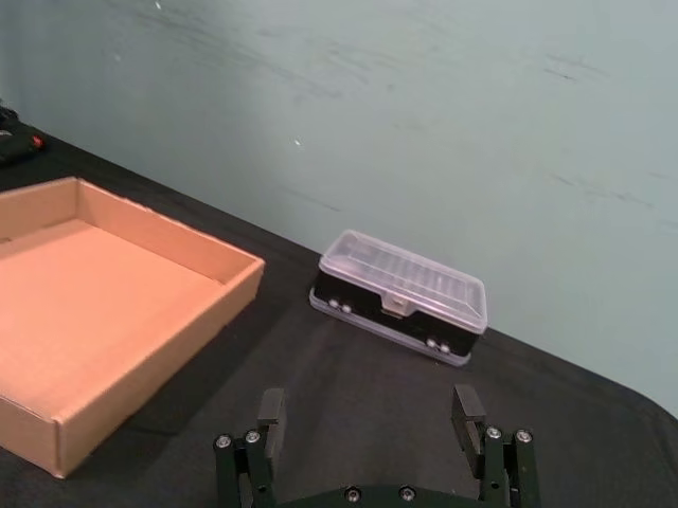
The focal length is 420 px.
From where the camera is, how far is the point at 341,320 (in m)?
0.386

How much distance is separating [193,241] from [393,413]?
223mm

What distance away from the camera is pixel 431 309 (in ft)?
1.193

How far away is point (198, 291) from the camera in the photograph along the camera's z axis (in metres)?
0.358

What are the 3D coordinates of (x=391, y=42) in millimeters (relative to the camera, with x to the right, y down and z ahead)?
(80, -318, 622)

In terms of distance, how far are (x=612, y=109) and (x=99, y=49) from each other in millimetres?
888

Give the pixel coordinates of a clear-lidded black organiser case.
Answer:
(400, 296)

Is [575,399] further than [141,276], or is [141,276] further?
[575,399]

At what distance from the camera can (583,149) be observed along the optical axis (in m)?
0.585

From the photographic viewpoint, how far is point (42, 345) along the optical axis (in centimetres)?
26.5

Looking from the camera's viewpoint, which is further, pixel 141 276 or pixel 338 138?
pixel 338 138

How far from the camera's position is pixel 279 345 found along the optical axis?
333mm

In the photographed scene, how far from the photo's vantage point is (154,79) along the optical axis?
2.557 feet

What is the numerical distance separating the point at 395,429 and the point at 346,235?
20.1 cm

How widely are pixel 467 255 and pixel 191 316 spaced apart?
532mm

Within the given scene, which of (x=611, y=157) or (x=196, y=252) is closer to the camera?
(x=196, y=252)

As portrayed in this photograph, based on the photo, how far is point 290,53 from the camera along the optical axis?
2.223 ft

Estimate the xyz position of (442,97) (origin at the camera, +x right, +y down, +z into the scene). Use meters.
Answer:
(0.156, -0.236, 0.624)
